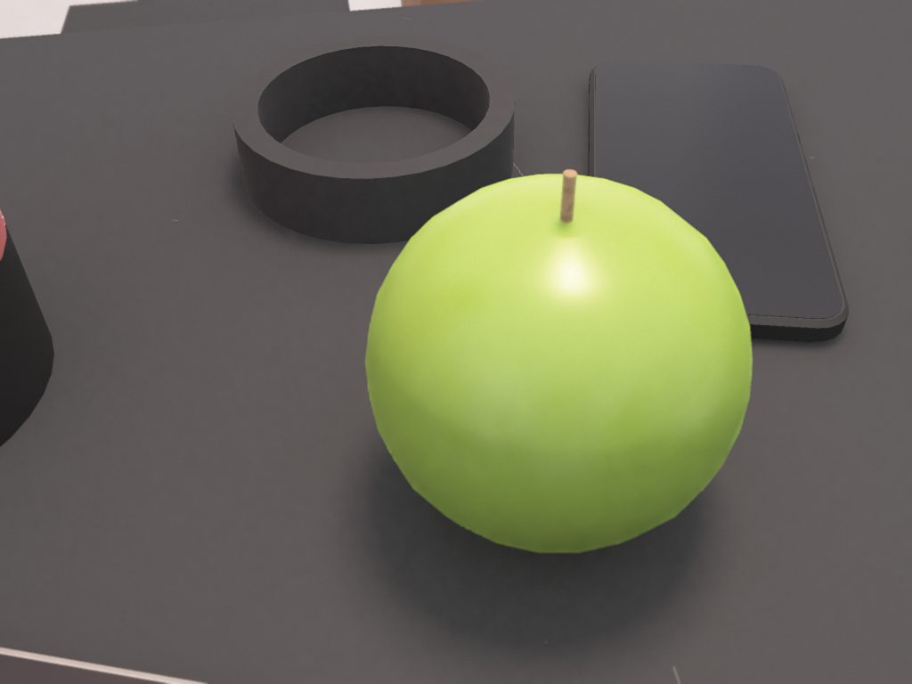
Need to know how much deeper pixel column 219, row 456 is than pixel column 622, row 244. It's 6.0 cm deeper.
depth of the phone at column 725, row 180 Around 30.9 cm.
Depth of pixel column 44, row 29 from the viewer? 245.4 cm.
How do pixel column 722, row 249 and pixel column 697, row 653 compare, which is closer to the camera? Pixel column 697, row 653 is in front.
